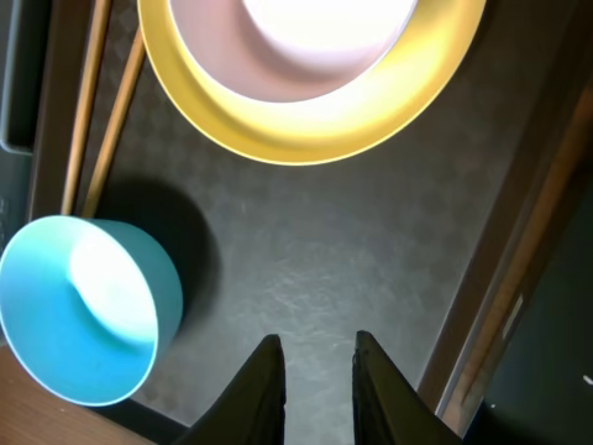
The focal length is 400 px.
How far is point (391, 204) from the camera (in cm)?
22.7
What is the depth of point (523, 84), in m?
0.201
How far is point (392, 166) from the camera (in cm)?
22.3
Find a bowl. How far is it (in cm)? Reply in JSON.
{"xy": [282, 50], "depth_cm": 22.3}
